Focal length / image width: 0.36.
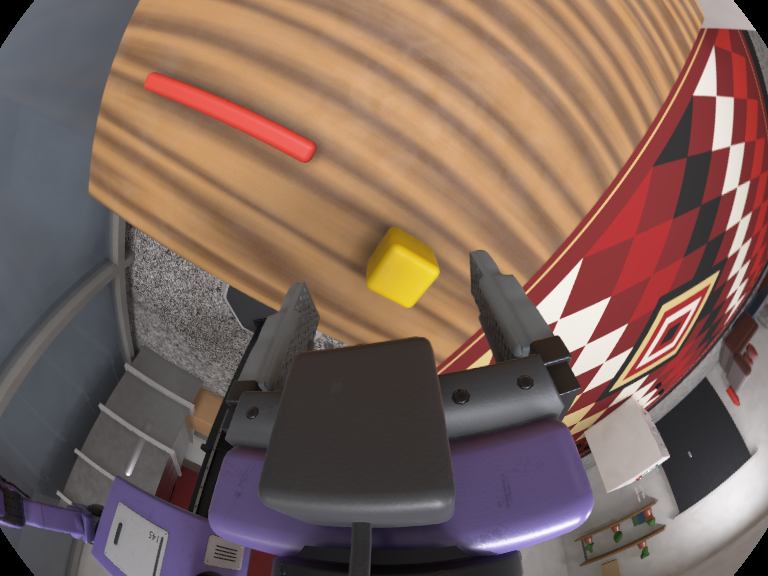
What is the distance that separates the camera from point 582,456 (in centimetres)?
313.4

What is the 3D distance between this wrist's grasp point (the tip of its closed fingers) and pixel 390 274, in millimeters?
112

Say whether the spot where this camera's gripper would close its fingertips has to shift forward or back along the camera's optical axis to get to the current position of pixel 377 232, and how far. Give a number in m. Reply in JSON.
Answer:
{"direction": "forward", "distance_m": 0.150}

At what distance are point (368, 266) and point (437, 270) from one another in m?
0.08

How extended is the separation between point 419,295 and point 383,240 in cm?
7.2

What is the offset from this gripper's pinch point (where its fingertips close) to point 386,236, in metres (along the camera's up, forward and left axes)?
(0.055, 0.134, 0.000)

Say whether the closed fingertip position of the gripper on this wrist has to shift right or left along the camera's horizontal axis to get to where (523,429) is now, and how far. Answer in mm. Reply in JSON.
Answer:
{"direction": "right", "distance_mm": 29}

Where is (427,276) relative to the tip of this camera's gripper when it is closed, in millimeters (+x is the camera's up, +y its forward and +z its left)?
(11, 113, -40)

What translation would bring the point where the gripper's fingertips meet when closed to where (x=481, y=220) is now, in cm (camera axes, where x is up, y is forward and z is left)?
(7.8, 14.0, -11.1)

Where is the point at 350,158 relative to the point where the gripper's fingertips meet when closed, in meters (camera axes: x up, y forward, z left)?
(0.134, 0.103, 0.038)

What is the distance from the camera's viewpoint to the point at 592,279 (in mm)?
1208

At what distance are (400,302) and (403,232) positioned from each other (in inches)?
3.01

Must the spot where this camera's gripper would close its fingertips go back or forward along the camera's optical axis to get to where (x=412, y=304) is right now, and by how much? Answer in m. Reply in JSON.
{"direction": "forward", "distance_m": 0.133}

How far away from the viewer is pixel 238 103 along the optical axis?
0.717 ft

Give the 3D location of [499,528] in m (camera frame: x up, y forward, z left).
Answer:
(-0.046, 0.034, -0.022)

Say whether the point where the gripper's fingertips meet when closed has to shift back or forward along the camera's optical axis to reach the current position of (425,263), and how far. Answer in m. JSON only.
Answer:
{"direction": "forward", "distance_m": 0.108}

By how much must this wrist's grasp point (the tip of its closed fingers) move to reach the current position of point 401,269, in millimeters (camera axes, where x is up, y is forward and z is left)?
(17, 108, -14)

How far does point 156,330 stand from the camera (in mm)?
1468

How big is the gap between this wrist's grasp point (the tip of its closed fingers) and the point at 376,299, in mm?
204

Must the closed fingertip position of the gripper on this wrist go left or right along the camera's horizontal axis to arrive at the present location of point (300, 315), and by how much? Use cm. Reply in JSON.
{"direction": "left", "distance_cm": 4.8}
